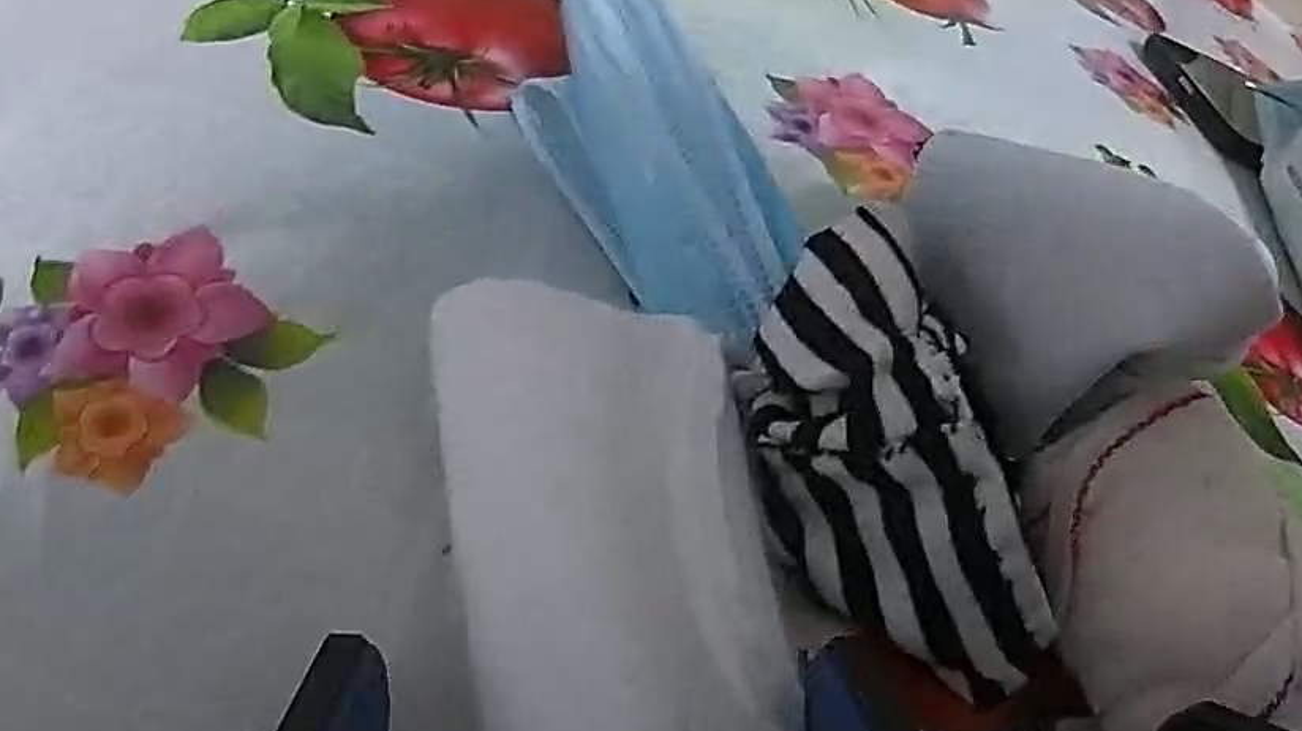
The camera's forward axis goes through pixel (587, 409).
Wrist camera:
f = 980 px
In cm, what is the displacement from the camera's optical center to the blue face mask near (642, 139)? Use the axes x right, y down, z forward.
=> (1.0, -4.8, 16.5)
